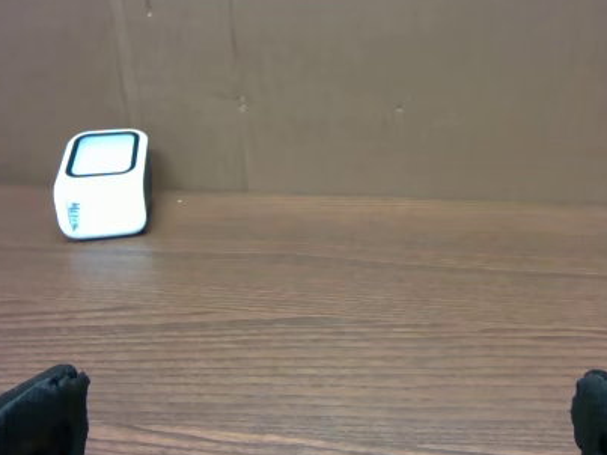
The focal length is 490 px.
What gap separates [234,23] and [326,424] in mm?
443

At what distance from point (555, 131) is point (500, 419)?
0.377m

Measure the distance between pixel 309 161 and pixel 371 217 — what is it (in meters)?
0.111

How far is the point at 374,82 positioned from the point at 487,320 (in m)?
0.304

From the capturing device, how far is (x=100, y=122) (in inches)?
25.47

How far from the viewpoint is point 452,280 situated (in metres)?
0.452

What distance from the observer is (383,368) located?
1.171ft

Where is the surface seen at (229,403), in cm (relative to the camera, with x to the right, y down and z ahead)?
(-4.9, 11.8, 33.6)

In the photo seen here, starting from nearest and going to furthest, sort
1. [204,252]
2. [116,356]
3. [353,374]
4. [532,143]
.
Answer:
1. [353,374]
2. [116,356]
3. [204,252]
4. [532,143]

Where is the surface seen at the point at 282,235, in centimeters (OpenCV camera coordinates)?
(-2.2, 0.9, 54.4)

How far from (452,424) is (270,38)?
17.48 inches

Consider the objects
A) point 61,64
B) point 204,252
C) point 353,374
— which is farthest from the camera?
point 61,64

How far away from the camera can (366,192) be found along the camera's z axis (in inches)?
24.66

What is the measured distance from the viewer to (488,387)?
334 millimetres

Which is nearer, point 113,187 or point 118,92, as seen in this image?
point 113,187

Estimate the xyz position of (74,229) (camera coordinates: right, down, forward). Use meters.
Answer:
(-0.239, 0.002, 0.531)

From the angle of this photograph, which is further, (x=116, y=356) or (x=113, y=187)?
(x=113, y=187)

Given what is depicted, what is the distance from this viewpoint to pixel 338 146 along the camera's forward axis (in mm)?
605

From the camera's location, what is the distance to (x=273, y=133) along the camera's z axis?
0.612 m

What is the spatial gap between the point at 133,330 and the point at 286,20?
14.37 inches

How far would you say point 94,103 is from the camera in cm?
63.5

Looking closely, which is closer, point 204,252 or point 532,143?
point 204,252

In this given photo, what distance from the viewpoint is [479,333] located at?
1.258ft
